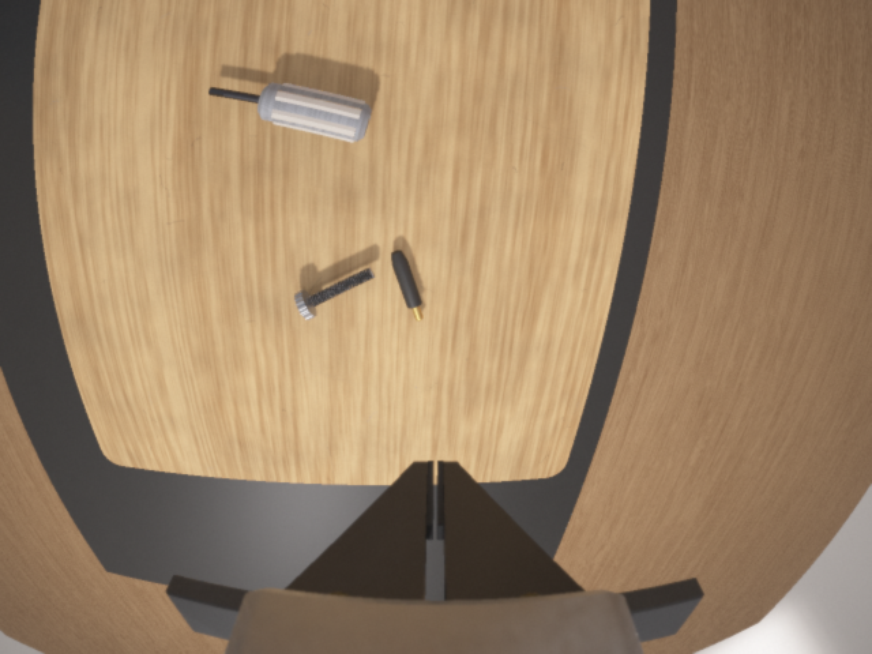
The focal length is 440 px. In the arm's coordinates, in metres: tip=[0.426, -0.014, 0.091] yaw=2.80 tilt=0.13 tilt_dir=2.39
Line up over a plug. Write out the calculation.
Plug: at (406, 282)
Going straight down, the gripper lands at: (407, 292)
Offset right in the picture ≈ 0.000 m
Offset up in the picture ≈ 0.006 m
Picture right, in the arm's axes = (cos(yaw), sin(yaw)) = (cos(2.80), sin(2.80)) = (-0.942, 0.335)
Picture up, in the arm's axes = (-sin(yaw), cos(yaw)) = (-0.335, -0.942)
Move = offset right × picture right + offset up × picture up = 0.000 × (-0.942, 0.335) + 0.006 × (-0.335, -0.942) = (-0.002, -0.006) m
New position = tip + move = (0.426, -0.014) + (-0.002, -0.006) = (0.424, -0.020) m
Distance to move = √((-0.002)² + (-0.006)²) = 0.006 m
Lined up before moving (within 0.02 m)? 0.006 < 0.02, so yes
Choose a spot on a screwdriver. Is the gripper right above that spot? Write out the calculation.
Screwdriver: at (307, 109)
Going straight down, the gripper lands at: (407, 292)
Offset right in the picture ≈ -0.053 m
Offset up in the picture ≈ 0.112 m
Picture right, in the arm's axes = (cos(yaw), sin(yaw)) = (cos(2.80), sin(2.80)) = (-0.942, 0.335)
Picture up, in the arm's axes = (-sin(yaw), cos(yaw)) = (-0.335, -0.942)
Move = offset right × picture right + offset up × picture up = -0.053 × (-0.942, 0.335) + 0.112 × (-0.335, -0.942) = (0.012, -0.123) m
New position = tip + move = (0.426, -0.014) + (0.012, -0.123) = (0.438, -0.137) m
Distance to move = √(0.012² + (-0.123)²) = 0.124 m
Lined up (within 0.02 m)? 0.124 ≥ 0.02, so no
